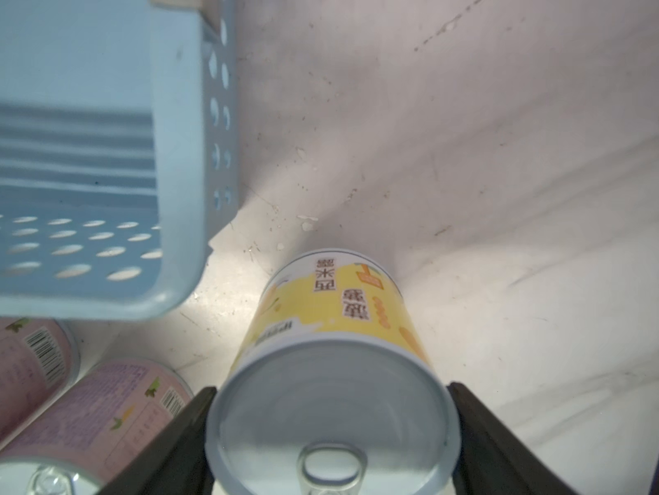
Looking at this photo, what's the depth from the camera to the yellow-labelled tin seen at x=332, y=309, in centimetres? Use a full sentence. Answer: The yellow-labelled tin seen at x=332, y=309 appears at a camera distance of 8 cm.
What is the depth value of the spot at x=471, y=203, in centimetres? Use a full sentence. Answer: From the viewpoint of this photo, the spot at x=471, y=203 is 15 cm away.
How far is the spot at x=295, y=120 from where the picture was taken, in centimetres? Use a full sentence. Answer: The distance between the lens and the spot at x=295, y=120 is 14 cm.
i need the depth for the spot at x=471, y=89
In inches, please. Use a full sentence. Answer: The depth of the spot at x=471, y=89 is 5 in.
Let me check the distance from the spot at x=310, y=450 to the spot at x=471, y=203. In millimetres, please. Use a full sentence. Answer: From the spot at x=310, y=450 to the spot at x=471, y=203 it is 135 mm.
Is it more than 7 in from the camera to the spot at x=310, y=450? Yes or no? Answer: no
